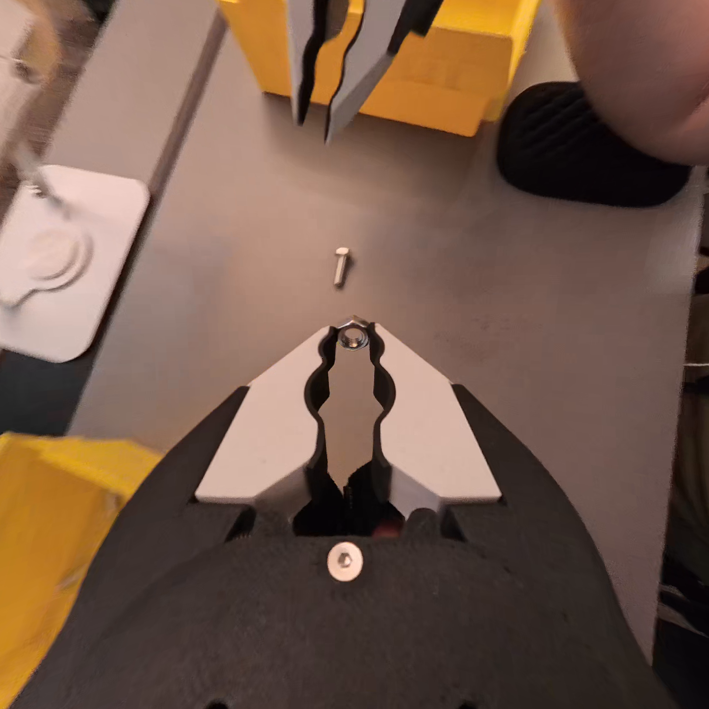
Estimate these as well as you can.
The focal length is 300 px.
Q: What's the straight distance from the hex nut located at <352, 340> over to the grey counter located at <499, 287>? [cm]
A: 22cm
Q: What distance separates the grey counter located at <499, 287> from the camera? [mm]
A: 306mm
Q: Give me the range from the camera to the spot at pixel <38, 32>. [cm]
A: 23cm
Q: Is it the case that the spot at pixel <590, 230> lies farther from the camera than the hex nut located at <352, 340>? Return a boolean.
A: true
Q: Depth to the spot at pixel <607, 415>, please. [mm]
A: 278mm
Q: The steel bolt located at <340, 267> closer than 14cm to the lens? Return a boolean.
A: false
